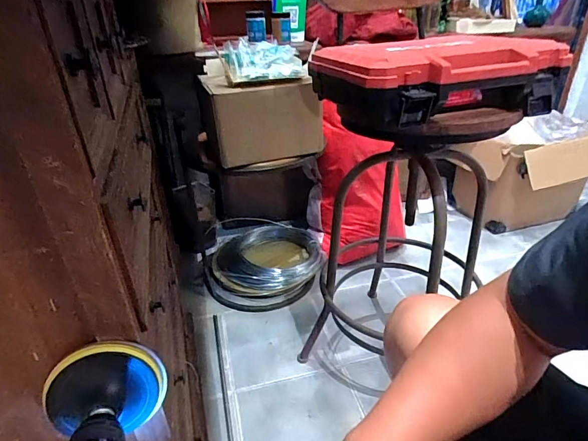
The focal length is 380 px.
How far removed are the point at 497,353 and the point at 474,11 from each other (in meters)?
1.833

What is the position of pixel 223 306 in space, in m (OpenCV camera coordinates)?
(-0.238, 0.292, 1.300)

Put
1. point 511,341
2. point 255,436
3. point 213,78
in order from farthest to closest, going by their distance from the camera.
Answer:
point 213,78 > point 255,436 > point 511,341

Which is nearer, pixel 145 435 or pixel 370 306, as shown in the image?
pixel 145 435

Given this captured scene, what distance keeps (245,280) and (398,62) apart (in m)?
0.915

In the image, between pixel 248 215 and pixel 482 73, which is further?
pixel 248 215

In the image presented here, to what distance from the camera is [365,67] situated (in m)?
0.566

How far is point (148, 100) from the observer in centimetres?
121.5

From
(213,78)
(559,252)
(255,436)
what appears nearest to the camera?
(559,252)

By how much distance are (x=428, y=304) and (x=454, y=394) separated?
144mm

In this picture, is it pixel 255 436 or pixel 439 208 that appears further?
pixel 255 436

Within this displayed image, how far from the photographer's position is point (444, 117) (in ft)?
2.058

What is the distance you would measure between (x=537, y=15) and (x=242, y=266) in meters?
1.626

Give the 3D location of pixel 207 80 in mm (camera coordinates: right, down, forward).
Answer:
(-236, -381, 1050)

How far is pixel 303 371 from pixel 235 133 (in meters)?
0.671

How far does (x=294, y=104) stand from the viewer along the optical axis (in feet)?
3.284

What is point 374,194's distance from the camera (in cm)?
139.0

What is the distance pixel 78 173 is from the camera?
0.863 ft

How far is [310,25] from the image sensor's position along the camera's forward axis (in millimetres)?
1403

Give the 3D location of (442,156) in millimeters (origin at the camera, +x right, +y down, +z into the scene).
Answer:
(304, -132, 788)

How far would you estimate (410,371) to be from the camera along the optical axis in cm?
40.4

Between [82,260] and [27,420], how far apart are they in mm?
188

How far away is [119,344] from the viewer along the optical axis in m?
0.331
